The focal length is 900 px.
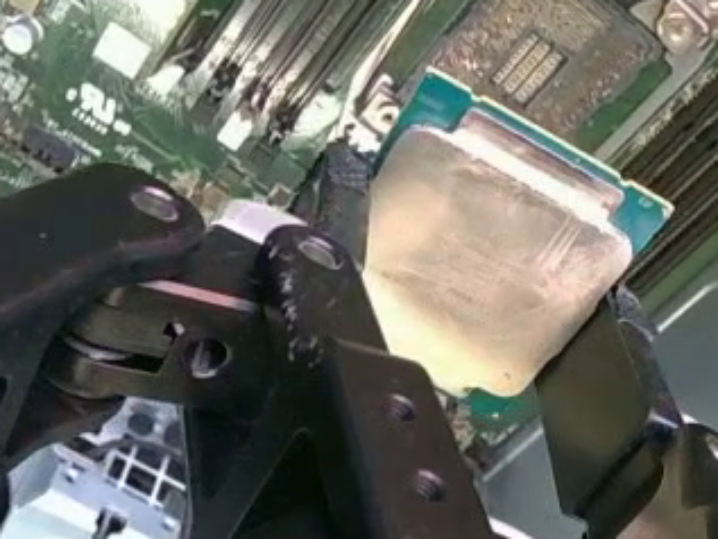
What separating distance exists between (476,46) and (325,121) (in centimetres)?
5.0

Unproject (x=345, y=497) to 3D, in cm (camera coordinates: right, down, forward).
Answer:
(-0.1, 1.9, 7.6)

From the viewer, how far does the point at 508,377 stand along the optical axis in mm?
154

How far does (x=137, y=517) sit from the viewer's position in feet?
0.852

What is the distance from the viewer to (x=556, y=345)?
15.0 centimetres

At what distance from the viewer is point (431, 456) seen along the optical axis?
0.081 m

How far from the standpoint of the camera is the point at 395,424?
0.083 meters

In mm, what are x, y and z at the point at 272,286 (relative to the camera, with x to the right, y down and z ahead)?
(-10, 2, 107)

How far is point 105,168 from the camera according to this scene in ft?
0.355

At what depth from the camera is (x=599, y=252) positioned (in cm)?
13.9

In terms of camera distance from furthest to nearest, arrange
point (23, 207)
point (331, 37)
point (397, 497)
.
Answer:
1. point (331, 37)
2. point (23, 207)
3. point (397, 497)

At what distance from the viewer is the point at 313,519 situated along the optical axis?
0.257 ft

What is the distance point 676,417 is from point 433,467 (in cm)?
5.6

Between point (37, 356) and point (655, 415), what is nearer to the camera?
point (37, 356)

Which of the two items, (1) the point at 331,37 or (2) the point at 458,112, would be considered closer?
(2) the point at 458,112

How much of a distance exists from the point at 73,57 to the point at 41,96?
0.017 m

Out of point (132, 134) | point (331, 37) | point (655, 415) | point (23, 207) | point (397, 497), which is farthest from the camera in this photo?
point (132, 134)

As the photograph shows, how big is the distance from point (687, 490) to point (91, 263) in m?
0.073

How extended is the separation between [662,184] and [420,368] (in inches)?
7.95

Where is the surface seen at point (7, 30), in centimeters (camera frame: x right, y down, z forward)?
(-9.9, -6.8, 26.4)

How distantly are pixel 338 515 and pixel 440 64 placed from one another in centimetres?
20.0

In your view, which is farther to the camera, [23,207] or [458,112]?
[458,112]

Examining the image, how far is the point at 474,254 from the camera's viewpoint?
0.466 feet
